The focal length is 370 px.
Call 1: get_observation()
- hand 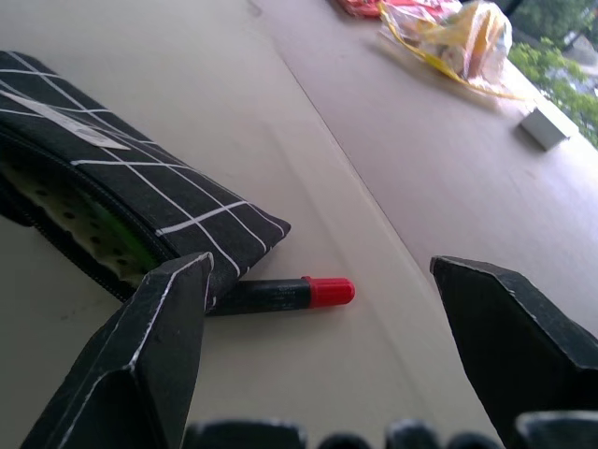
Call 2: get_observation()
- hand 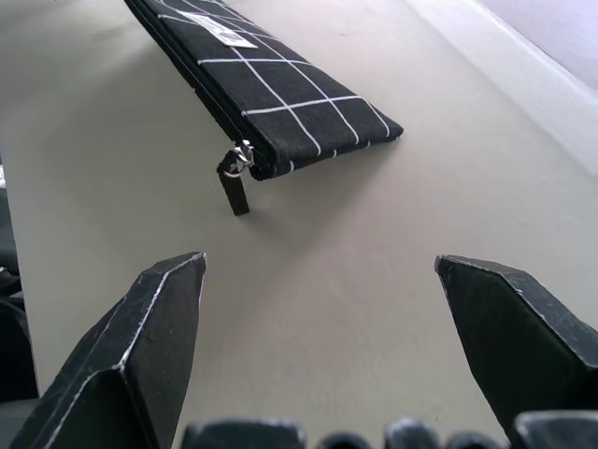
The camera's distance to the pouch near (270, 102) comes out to 7.0 inches.
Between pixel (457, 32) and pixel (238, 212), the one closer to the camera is pixel (238, 212).
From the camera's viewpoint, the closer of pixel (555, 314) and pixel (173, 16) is pixel (555, 314).
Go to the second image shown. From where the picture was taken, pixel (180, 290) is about 3.1 inches away.
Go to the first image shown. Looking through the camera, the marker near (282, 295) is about 7.8 inches away.
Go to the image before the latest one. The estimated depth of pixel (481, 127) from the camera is 15.9 inches.
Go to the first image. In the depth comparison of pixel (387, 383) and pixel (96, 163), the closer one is pixel (96, 163).
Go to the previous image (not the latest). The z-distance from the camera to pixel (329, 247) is 9.6 inches.
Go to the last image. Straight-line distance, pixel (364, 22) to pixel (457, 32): 2.7 inches.
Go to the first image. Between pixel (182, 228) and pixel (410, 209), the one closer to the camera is pixel (182, 228).
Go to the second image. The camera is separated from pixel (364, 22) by 10.9 inches.
